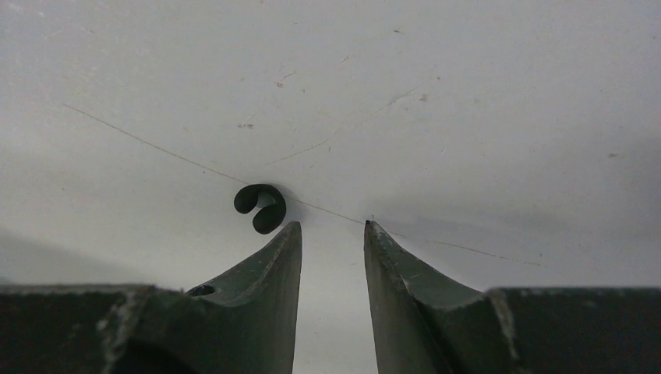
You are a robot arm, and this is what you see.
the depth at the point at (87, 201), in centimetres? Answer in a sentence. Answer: The estimated depth of the point at (87, 201) from the camera is 19.0 cm.
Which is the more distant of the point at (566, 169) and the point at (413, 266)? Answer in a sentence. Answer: Of the point at (566, 169) and the point at (413, 266), the one farther from the camera is the point at (566, 169).
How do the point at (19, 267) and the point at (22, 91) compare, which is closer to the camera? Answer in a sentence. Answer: Weighing the point at (19, 267) against the point at (22, 91) for camera distance, the nearer is the point at (22, 91).
